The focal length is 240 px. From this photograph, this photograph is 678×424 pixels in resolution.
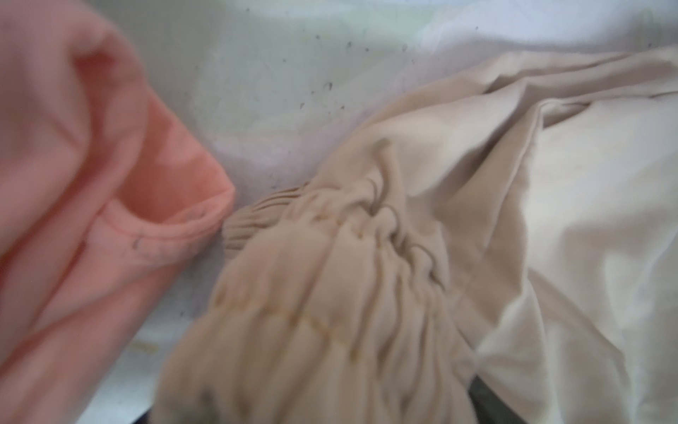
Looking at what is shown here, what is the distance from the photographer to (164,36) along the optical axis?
7.6cm

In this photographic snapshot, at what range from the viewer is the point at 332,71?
0.319ft

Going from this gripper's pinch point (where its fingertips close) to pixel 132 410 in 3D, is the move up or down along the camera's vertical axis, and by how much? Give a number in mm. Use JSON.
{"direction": "down", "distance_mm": 20}

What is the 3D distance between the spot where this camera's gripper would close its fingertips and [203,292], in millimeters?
52

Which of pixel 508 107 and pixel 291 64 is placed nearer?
pixel 291 64

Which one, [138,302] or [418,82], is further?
[418,82]

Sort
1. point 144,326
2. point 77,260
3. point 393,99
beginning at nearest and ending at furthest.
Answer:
1. point 77,260
2. point 144,326
3. point 393,99

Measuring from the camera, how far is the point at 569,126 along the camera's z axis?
0.390 ft

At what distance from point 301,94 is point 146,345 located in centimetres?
10.5

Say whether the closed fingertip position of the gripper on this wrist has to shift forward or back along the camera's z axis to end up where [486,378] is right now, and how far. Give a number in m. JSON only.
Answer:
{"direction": "forward", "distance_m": 0.029}

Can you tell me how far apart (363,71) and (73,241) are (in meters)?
0.109

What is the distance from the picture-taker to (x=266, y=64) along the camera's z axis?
0.290 ft

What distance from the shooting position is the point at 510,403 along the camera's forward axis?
0.124 m

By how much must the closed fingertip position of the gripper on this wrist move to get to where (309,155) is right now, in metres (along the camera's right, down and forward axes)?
(-0.008, -0.070, 0.004)

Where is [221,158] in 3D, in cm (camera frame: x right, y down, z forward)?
(-4.0, -1.6, 8.7)

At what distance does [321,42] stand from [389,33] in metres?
0.032

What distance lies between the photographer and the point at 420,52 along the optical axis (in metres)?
0.110

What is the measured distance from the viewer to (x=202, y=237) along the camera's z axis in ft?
0.245

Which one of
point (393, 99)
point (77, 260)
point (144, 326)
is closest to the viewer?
point (77, 260)

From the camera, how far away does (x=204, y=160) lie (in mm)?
81

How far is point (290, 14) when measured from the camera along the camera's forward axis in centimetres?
8.9

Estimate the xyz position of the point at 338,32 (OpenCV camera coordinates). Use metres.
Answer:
(0.003, -0.065, 0.096)

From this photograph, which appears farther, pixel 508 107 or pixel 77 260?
pixel 508 107

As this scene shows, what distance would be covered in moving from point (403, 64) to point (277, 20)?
56mm

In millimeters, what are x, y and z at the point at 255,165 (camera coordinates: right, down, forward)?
(-29, -14, 91)

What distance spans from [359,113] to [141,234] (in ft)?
0.287
